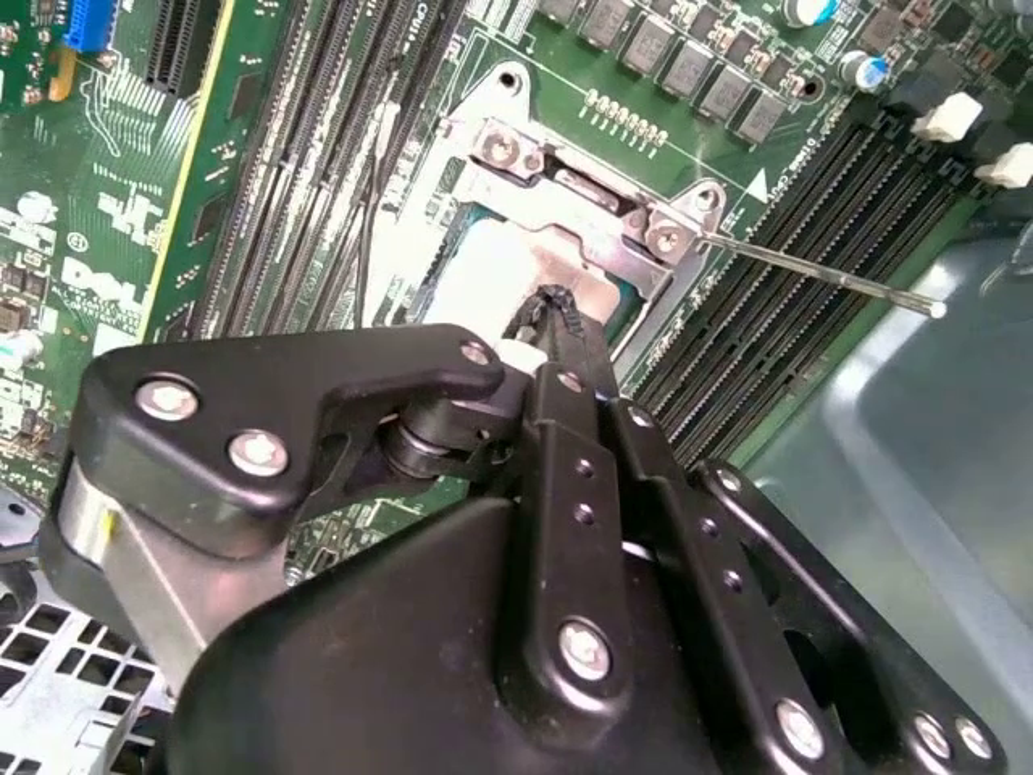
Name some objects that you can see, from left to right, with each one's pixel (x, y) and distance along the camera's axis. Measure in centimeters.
- black RAM slot: [184, 29]; 13.4 cm
- green motherboard: [204, 168]; 13.3 cm
- cylindrical capacitor: [864, 71]; 13.9 cm
- black expansion slot: [869, 196]; 15.9 cm
- metal lever rod: [904, 299]; 9.8 cm
- white plastic connector: [956, 115]; 13.4 cm
- white plastic connector: [1014, 168]; 13.9 cm

